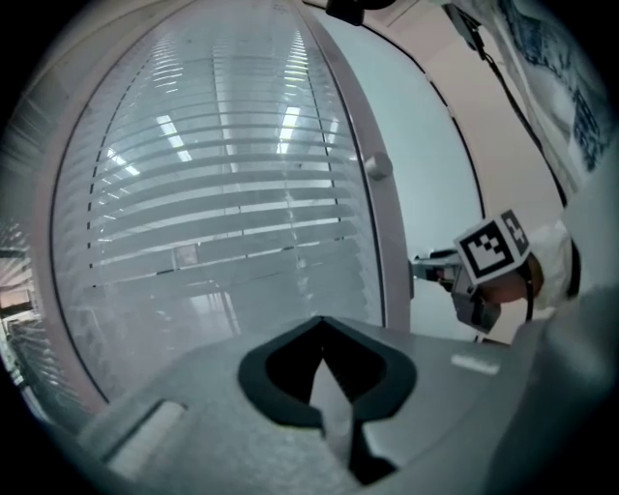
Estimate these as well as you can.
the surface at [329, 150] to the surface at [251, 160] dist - 88 millimeters
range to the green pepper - no green pepper in this image
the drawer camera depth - not found
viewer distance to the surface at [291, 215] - 136 millimeters
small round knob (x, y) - [378, 165]
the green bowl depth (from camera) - not found
